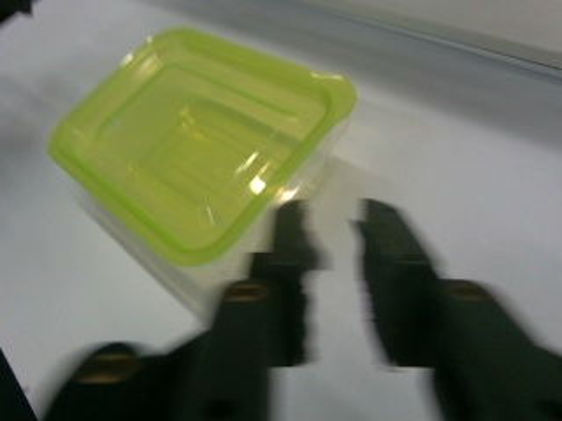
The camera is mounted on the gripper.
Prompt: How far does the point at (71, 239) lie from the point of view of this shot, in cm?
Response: It's about 25.0 cm away.

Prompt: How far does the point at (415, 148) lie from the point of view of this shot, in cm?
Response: It's about 20.2 cm away.

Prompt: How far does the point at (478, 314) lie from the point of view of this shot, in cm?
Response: It's about 6.4 cm away.

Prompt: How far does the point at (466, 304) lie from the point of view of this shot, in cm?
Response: It's about 6.7 cm away.

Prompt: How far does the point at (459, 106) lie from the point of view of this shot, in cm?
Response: It's about 20.6 cm away.

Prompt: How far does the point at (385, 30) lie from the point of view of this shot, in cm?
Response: It's about 25.1 cm away.

